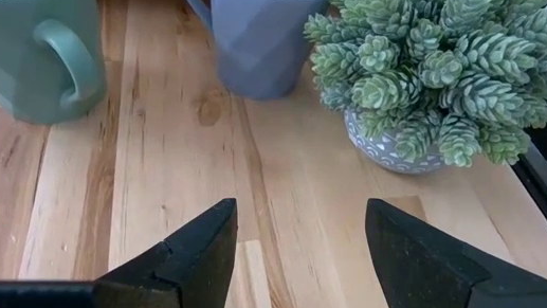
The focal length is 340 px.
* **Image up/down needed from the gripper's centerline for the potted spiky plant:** up
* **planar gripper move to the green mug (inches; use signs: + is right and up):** -5.5, 2.5
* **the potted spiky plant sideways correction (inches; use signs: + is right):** 2.8
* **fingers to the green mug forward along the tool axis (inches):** 3.4
